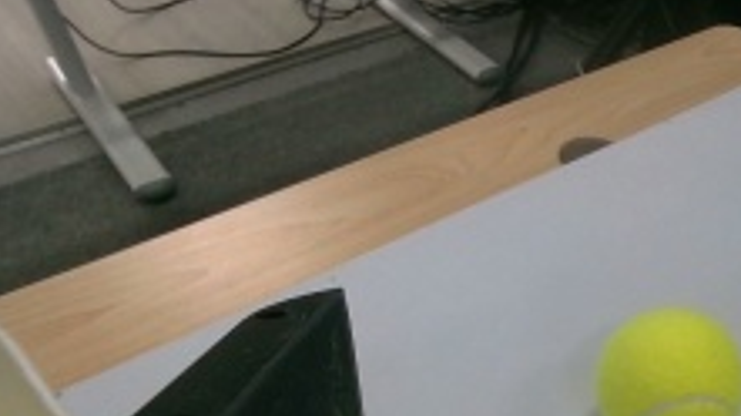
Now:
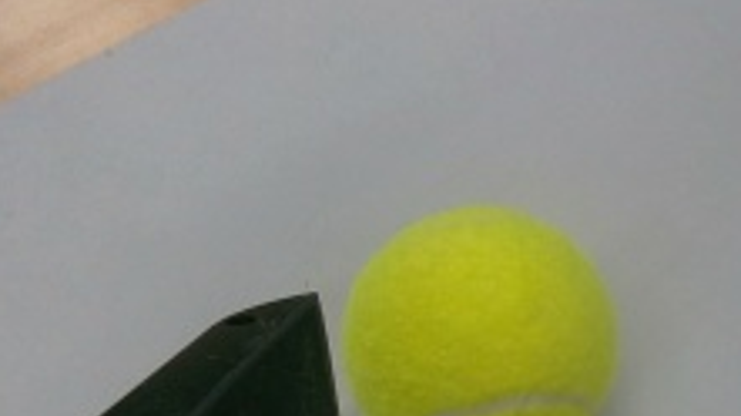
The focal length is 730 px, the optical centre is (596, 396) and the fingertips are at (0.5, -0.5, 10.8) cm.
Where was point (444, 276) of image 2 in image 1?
[667, 332]
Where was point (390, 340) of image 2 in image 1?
[636, 364]
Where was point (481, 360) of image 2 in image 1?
[686, 375]
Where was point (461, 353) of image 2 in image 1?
[676, 370]
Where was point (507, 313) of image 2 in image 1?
[701, 352]
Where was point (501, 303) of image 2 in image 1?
[698, 347]
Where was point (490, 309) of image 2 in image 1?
[692, 349]
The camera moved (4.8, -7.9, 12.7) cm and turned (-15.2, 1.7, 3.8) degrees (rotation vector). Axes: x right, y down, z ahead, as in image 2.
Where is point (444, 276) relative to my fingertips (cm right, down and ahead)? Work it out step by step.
Match in image 1: (667, 332)
Lens distortion: small
With the camera's turn undone = (667, 332) rotated by (15.2, -1.7, -3.8) degrees = (637, 124)
Parallax in x = 637 - 444 = 193 px
Pixels from centre = 637 - 596 = 41 px
Depth = (focal length * move right - pixels from centre * move ahead) / parallax = (730 * 4.8 - 41 * 12.7) / 193 = (3504 - 520.7) / 193 = 2983.3 / 193 = 15.5 cm
Right of the camera = (x - centre x) * depth / focal length = (444 - 596) * 15.5 / 730 = -3.2 cm
Down from the camera = (y - centre y) * depth / focal length = (276 - 396) * 15.5 / 730 = -2.5 cm
Offset = (right, down, depth) - fingertips = (-3.2, -2.5, 15.5) - (0.5, -0.5, 10.8) = (-3.7, -2.0, 4.7) cm
Would the fingertips close on that exact spot? no
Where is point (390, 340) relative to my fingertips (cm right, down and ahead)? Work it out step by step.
Match in image 1: (636, 364)
Lens distortion: small
With the camera's turn undone = (636, 364) rotated by (15.2, -1.7, -3.8) degrees = (607, 161)
Parallax in x = 607 - 390 = 217 px
Pixels from centre = 607 - 596 = 11 px
Depth = (focal length * move right - pixels from centre * move ahead) / parallax = (730 * 4.8 - 11 * 12.7) / 217 = (3504 - 139.7) / 217 = 3364.3 / 217 = 15.5 cm
Right of the camera = (x - centre x) * depth / focal length = (390 - 596) * 15.5 / 730 = -4.4 cm
Down from the camera = (y - centre y) * depth / focal length = (340 - 396) * 15.5 / 730 = -1.2 cm
Offset = (right, down, depth) - fingertips = (-4.4, -1.2, 15.5) - (0.5, -0.5, 10.8) = (-4.9, -0.7, 4.7) cm
Would the fingertips close on that exact spot? no
